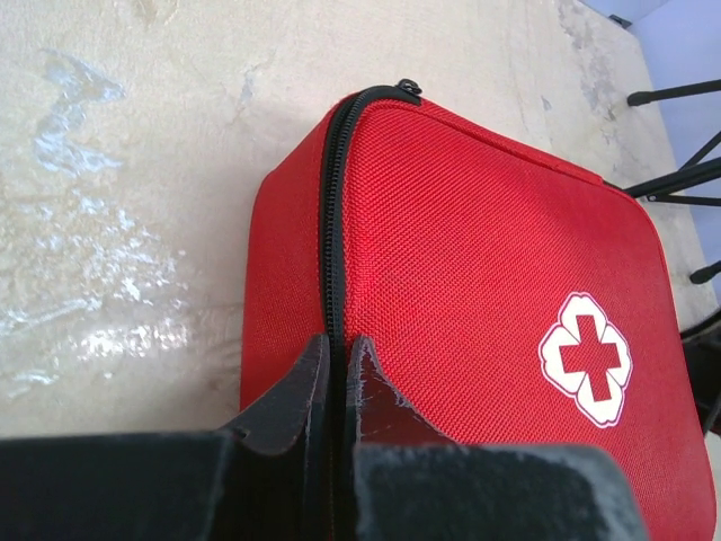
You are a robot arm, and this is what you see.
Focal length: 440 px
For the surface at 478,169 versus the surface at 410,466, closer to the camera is the surface at 410,466.
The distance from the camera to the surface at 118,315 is 186 millimeters.
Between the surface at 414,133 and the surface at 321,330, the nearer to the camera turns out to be the surface at 321,330.
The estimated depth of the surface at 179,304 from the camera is 202 millimeters.
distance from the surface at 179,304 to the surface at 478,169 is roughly 150 millimeters
